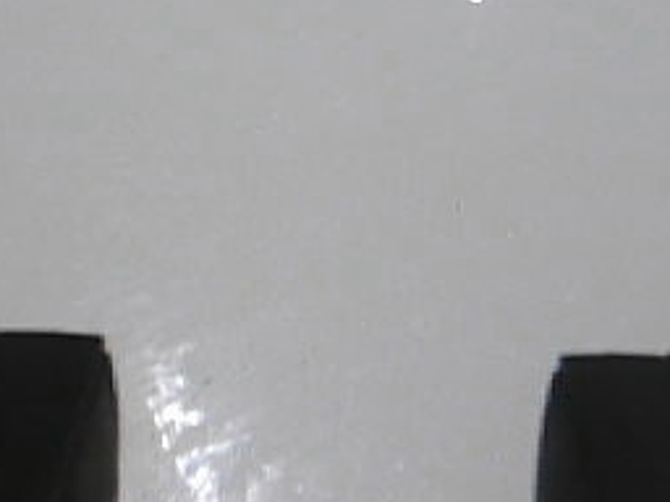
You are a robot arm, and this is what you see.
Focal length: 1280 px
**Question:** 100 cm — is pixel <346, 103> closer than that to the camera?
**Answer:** Yes.

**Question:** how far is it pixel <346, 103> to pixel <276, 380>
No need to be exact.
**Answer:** 13 cm.

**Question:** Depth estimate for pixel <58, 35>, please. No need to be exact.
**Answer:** 53 cm.

